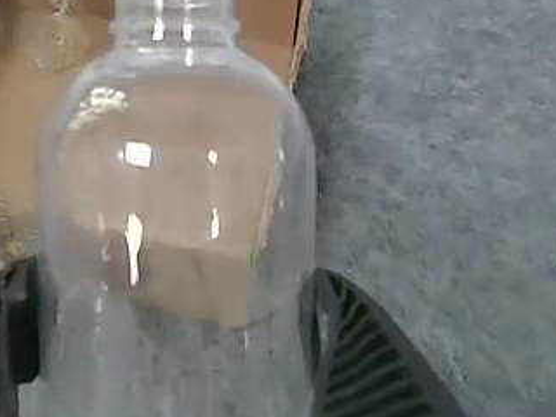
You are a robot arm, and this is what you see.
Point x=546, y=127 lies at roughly 40.5 centimetres from the camera.
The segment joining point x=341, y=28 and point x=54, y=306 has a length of 34.1 centimetres.
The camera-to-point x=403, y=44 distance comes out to 42.7 centimetres.
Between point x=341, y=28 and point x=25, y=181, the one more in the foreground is point x=25, y=181.
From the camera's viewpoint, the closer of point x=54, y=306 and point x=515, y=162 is point x=54, y=306.
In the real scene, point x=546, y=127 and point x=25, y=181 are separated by 25.9 centimetres, point to point.
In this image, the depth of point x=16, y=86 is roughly 39.4 centimetres.
